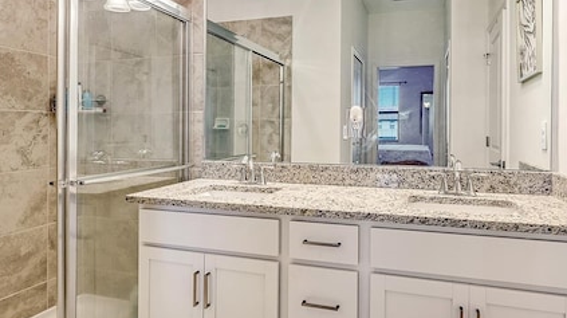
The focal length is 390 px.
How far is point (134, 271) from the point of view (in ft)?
6.36

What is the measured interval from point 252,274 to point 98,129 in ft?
2.98

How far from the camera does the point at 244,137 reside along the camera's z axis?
2166 millimetres

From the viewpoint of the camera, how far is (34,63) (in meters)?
2.28

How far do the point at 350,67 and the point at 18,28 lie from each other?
5.92 feet

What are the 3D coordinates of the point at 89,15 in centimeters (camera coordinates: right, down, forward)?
(-79, -59, 162)

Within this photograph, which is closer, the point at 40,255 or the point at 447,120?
the point at 447,120

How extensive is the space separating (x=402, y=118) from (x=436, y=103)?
17cm

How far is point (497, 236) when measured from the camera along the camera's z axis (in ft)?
3.94

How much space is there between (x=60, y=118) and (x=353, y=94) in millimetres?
1245

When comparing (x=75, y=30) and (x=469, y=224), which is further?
(x=75, y=30)

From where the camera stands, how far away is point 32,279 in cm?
236

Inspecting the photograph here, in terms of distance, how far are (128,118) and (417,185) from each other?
1.40 m

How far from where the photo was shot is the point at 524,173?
1.63 metres

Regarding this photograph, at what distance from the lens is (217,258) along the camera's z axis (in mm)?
1556

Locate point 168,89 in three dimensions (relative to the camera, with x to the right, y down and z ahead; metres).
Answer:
(-0.61, -0.38, 2.11)

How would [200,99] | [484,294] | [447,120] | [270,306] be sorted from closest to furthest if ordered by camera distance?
[484,294] → [270,306] → [447,120] → [200,99]

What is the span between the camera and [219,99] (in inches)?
86.8

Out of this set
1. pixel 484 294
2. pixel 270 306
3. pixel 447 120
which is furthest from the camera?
pixel 447 120

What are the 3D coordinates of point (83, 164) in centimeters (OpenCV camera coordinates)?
(-80, 2, 165)

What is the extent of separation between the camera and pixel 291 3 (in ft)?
6.50

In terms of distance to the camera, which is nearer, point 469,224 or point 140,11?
point 469,224

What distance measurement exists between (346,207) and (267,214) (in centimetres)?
30
